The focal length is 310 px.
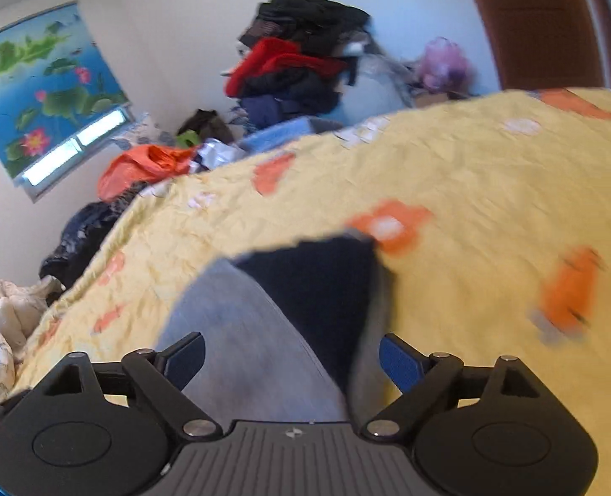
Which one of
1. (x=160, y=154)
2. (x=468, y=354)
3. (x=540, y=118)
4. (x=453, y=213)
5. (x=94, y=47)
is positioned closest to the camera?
(x=468, y=354)

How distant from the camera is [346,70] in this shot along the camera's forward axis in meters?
1.585

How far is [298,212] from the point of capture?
0.433 meters

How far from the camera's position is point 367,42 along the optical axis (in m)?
1.609

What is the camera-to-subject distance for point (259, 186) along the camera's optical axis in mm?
555

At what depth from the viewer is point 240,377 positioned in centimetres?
20.0

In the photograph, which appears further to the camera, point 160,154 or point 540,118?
point 160,154

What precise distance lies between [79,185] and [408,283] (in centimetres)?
241.0

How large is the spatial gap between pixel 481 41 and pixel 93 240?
2339mm

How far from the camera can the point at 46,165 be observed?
63.28 inches

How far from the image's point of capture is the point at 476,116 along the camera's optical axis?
428 millimetres

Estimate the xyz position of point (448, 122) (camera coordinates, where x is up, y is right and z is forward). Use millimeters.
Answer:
(210, 237, 449)

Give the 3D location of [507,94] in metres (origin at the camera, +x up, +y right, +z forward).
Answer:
(0.296, 0.386, 0.450)

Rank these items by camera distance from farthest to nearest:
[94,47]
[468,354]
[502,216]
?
[94,47], [502,216], [468,354]

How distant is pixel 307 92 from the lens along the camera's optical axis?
4.812 feet

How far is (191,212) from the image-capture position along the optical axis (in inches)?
23.75

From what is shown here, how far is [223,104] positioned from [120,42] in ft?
3.991

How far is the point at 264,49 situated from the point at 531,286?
1.667 meters

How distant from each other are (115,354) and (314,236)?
30.8cm

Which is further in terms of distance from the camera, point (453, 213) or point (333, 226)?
point (333, 226)

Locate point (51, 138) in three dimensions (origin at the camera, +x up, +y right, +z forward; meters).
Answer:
(0.839, -1.841, 1.617)

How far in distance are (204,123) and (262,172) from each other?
2232 mm

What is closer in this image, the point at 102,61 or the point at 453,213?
the point at 453,213
